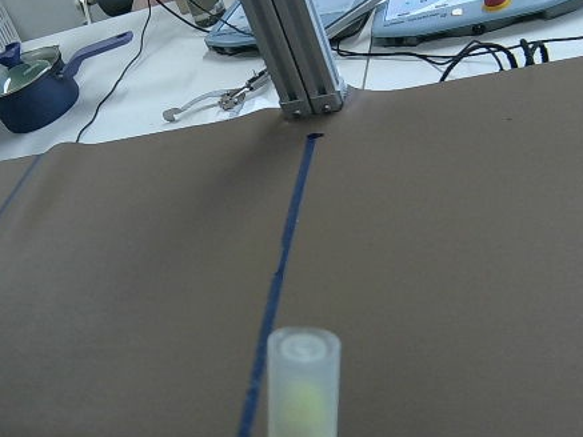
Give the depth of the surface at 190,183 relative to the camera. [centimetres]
About 64.8 centimetres.
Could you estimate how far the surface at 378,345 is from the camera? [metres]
Roughly 0.432 metres from the viewpoint.
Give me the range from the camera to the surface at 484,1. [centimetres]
82.5 centimetres.
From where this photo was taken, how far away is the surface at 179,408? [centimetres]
The depth is 44.8 centimetres.
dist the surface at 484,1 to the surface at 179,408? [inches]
I'd say 26.0 inches.
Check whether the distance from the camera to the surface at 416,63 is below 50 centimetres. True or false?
false
